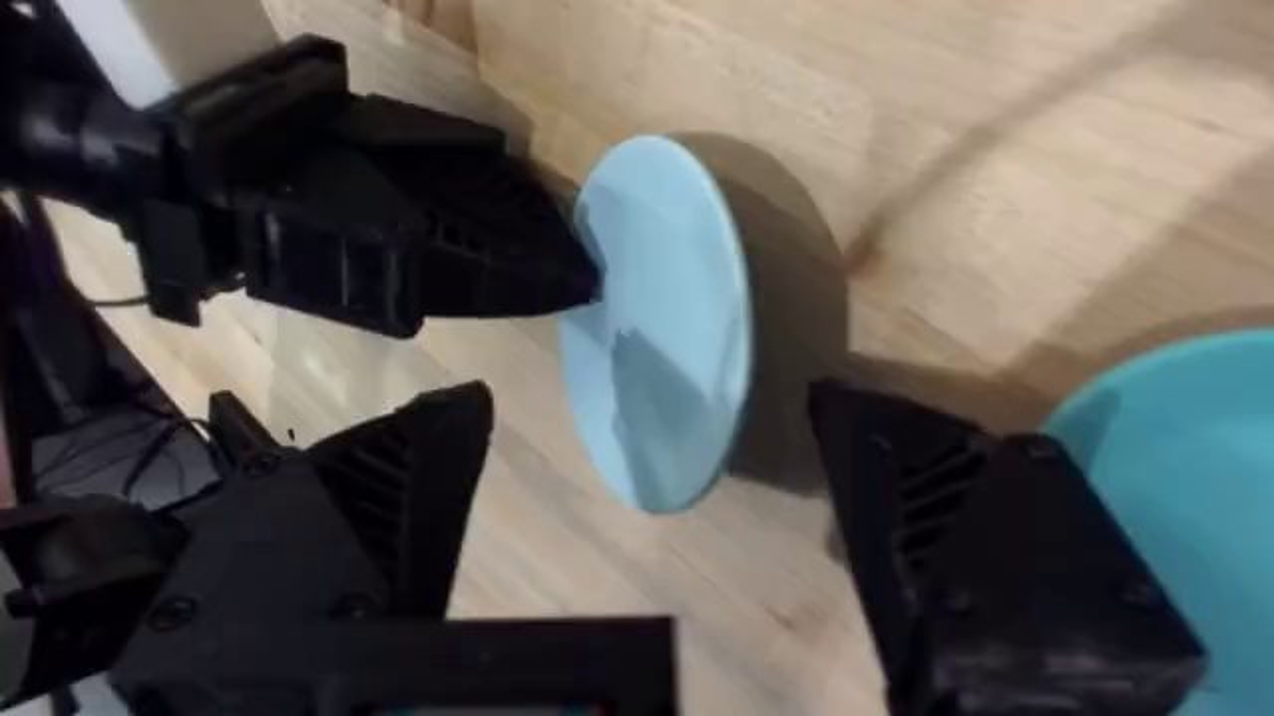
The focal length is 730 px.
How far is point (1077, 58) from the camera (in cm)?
16.3
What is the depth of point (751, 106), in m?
0.214
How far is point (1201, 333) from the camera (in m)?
0.162
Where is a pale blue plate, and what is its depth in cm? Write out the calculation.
Position in the image: (657, 345)
Edges: (655, 138), (655, 512)
Apparent span = 512 - 138 = 374 px
Actual span ~ 11.0 cm
Distance from the camera = focal length * actual span / apparent span = 730 * 11.0 / 374 = 21.5 cm
